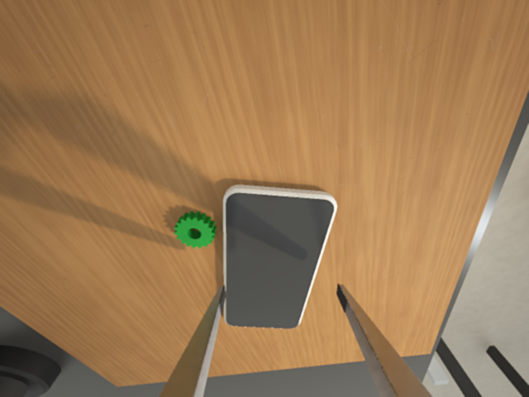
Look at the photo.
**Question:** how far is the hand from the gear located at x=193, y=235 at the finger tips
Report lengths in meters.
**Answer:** 0.072 meters from the fingertips.

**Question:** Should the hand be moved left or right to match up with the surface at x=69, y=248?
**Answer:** Left.

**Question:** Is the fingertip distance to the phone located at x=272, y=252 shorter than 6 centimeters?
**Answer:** yes

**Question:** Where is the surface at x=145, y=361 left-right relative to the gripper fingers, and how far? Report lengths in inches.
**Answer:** Roughly 6.3 inches left for the surface at x=145, y=361.

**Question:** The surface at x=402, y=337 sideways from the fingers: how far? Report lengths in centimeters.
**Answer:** I'd say 14.3 centimeters right.

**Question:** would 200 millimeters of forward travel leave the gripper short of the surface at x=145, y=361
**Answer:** no

